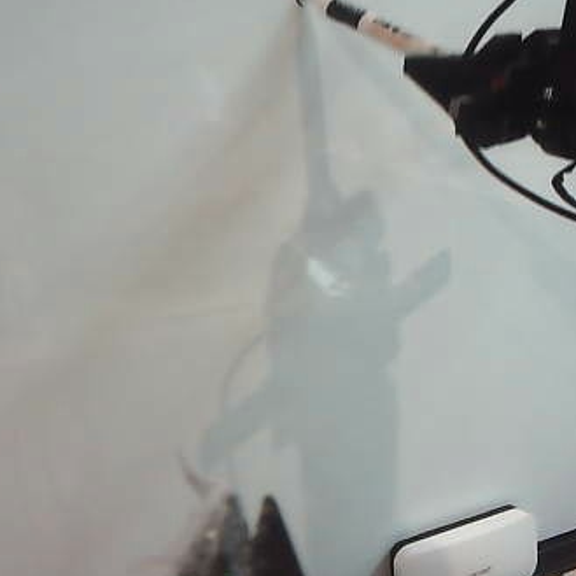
Give the lateral move that would center the gripper on the marker pen at pixel column 361, row 21.
(1) 0.030 meters left
(2) 0.030 meters right
Answer:
2
how far in front of the tool tip is the whiteboard at pixel column 11, row 223, along the approach
(1) 0.707 meters
(2) 0.178 meters
(3) 0.355 meters
Answer:
3
How far past the fingertips, in the pointing direction, is the marker pen at pixel column 361, row 21?
(1) 0.440 meters
(2) 0.279 meters
Answer:
1
From the wrist camera, does the whiteboard at pixel column 11, row 223 show up left or right of the gripper?
(1) right
(2) left
Answer:
2
